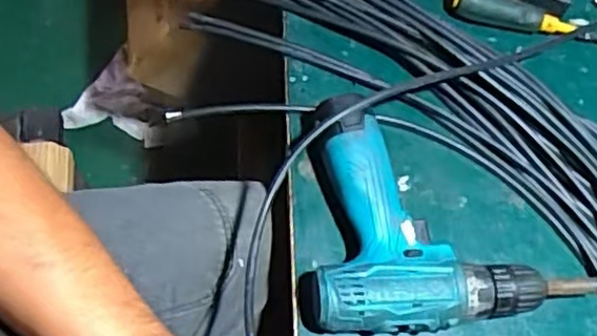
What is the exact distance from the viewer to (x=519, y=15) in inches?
27.21

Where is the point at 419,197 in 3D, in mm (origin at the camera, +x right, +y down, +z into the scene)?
(109, 27, 617)

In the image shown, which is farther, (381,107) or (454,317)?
(381,107)

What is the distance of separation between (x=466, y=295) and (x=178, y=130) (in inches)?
36.63

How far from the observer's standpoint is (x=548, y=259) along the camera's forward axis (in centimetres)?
60.4

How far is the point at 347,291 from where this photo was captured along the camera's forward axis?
520 mm

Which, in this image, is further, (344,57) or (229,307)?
(344,57)

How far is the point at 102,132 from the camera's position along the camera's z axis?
4.531 ft

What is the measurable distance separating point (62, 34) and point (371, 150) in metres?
1.077

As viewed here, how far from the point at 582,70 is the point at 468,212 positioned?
212 millimetres

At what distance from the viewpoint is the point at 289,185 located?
0.593 m

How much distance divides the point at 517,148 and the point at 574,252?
105 millimetres

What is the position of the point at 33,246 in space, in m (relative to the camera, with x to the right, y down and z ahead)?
(-0.148, 0.044, 0.378)

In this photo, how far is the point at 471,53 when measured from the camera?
25.68 inches

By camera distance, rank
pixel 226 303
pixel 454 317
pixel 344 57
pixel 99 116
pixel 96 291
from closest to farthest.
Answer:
pixel 96 291 < pixel 454 317 < pixel 226 303 < pixel 344 57 < pixel 99 116

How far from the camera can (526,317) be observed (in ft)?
1.903

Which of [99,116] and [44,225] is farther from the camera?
[99,116]

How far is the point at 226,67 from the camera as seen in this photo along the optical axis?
0.911m

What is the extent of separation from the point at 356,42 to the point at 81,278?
385 millimetres

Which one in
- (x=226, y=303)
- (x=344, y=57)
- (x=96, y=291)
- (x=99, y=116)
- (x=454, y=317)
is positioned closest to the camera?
(x=96, y=291)

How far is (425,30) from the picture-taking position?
663mm

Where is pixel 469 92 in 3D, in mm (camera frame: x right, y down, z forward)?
(160, -70, 646)

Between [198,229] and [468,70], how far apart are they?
0.928 ft
